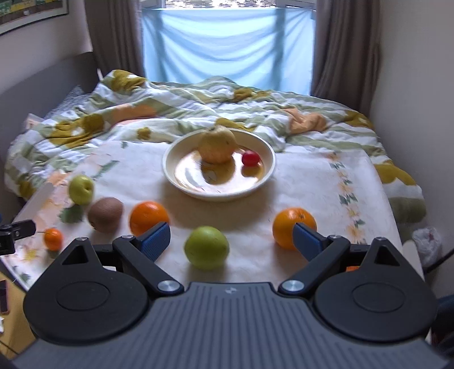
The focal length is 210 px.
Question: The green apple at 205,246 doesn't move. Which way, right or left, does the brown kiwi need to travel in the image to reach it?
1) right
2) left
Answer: 1

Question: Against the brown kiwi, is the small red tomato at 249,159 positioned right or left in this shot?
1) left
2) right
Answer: 2

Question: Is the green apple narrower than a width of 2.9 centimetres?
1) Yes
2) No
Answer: 2

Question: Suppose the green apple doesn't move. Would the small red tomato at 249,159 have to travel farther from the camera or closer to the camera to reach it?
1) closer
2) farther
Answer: 1

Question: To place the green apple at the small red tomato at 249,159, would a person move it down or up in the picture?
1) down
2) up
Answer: 2

